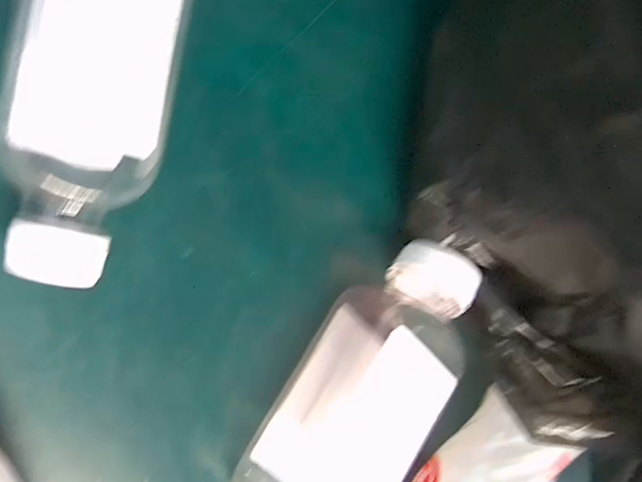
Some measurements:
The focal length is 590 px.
Q1. Camera distance of the spot at (548, 10)?
A1. Roughly 9.8 inches.

Q2. Not the pixel distance, the real one: how far is the spot at (558, 50) from the spot at (87, 305)?
A2. Roughly 8.3 inches.

Q3. Which is nearer to us in this shot, the spot at (386, 145) or the spot at (87, 305)?
A3. The spot at (87, 305).

Q4. Distance of the spot at (419, 217) from the lens?
A4. Roughly 13.3 inches.

